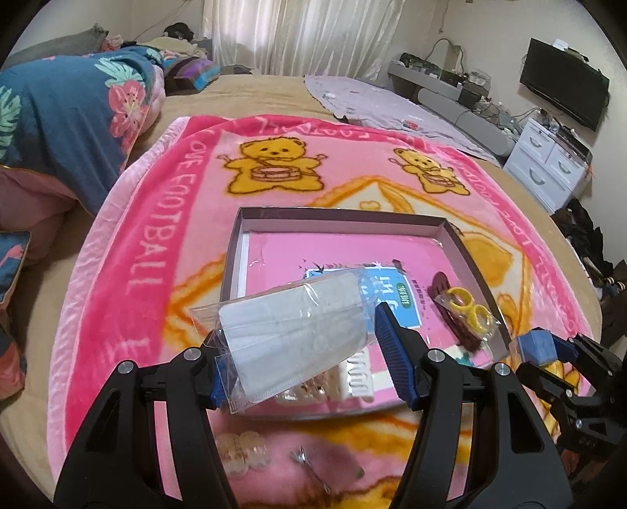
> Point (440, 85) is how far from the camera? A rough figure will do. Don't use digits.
one hundred sixty-three centimetres
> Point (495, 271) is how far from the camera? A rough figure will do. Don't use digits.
thirty-two centimetres
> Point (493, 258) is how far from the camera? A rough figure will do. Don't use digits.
thirty-five centimetres
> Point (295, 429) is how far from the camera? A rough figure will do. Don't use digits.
sixteen centimetres
